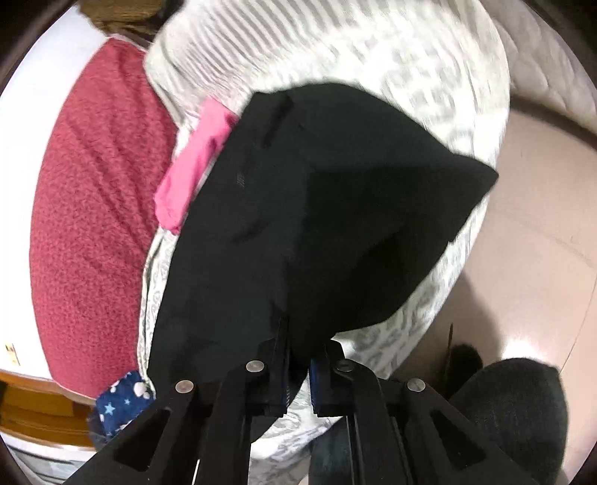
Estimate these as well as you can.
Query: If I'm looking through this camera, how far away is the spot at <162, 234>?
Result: The range from the camera to the spot at <162, 234> is 50.6 cm.
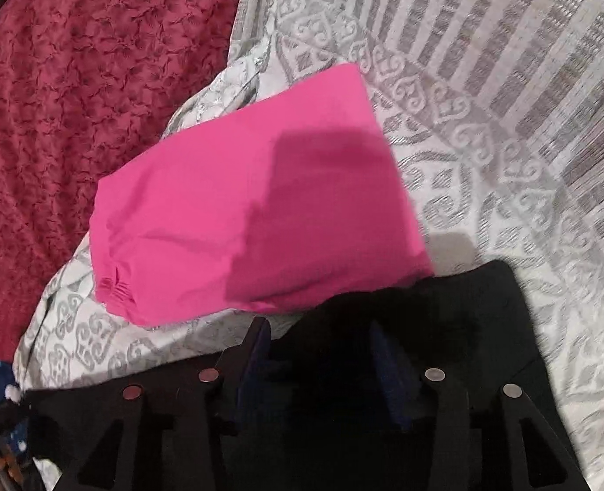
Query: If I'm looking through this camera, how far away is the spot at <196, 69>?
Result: The range from the camera to the spot at <196, 69> is 21.5 cm.
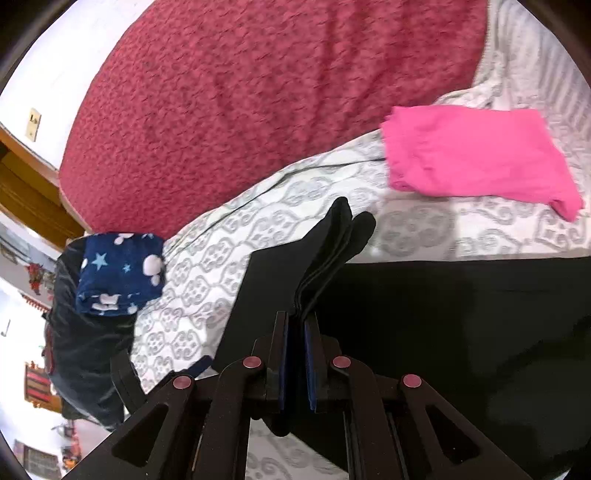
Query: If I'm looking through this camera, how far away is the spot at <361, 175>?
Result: The range from the camera to the spot at <361, 175> is 31.2 cm.
